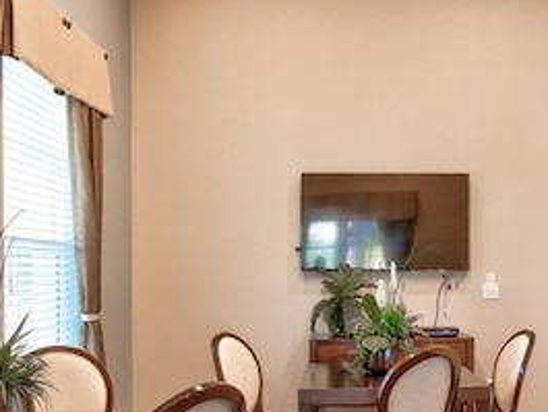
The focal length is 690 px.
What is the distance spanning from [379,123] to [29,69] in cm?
224

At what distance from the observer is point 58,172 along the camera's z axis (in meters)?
4.05

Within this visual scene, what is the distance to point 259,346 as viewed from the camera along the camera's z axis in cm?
481

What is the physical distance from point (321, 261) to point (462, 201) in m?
1.06

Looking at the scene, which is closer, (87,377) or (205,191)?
(87,377)

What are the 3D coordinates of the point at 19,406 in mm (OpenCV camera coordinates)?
(-750, 608, 2168)

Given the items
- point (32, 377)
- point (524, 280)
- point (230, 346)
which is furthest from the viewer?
point (524, 280)

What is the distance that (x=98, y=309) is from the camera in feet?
13.4

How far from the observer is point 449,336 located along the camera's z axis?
14.4ft

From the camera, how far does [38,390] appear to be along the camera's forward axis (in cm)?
224

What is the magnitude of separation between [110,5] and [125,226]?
4.62 feet

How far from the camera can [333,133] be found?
4.92m

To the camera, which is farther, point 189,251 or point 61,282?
point 189,251

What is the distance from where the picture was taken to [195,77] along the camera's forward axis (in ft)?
16.7

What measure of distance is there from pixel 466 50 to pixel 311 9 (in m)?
1.12

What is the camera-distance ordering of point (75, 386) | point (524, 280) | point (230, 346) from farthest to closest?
1. point (524, 280)
2. point (230, 346)
3. point (75, 386)

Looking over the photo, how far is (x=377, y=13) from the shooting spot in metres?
4.96

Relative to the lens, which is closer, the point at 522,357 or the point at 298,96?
the point at 522,357

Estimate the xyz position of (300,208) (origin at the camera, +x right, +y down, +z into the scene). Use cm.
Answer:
(20, 2, 486)

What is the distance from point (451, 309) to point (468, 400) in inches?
72.9

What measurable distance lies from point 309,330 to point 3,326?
2066mm

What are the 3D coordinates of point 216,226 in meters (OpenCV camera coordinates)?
(-0.38, 0.16, 4.95)

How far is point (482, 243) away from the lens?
15.4 feet
